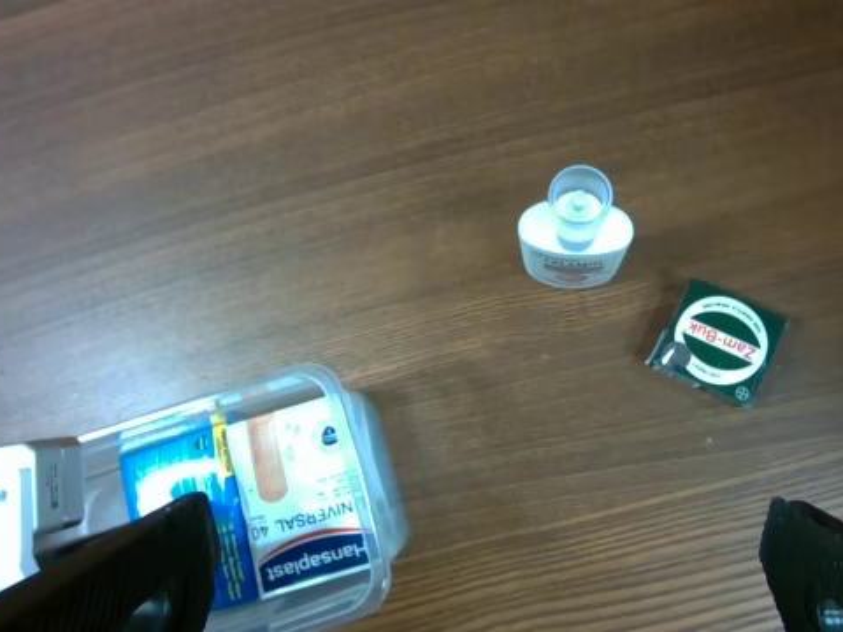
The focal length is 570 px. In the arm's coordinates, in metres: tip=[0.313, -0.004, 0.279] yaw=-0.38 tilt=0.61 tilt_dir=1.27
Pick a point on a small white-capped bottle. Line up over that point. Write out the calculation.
Small white-capped bottle: pixel (573, 229)
Spot straight below the gripper: (530, 445)
Gap right in the picture: about 0.024 m
Gap up in the picture: about 0.115 m
Picture right, in the arm's axes = (cos(yaw), sin(yaw)) = (cos(-0.38), sin(-0.38)) = (0.929, -0.371)
Picture up, in the arm's axes = (-sin(yaw), cos(yaw)) = (0.371, 0.929)
Move = gap right * picture right + gap up * picture up = 0.024 * (0.929, -0.371) + 0.115 * (0.371, 0.929) = (0.065, 0.098) m
New position = tip + move = (0.313, -0.004) + (0.065, 0.098) = (0.378, 0.094) m
Distance to move = sqrt(0.065^2 + 0.098^2) = 0.118 m
Lined up before moving (within 0.02 m)? 0.118 >= 0.02, so no
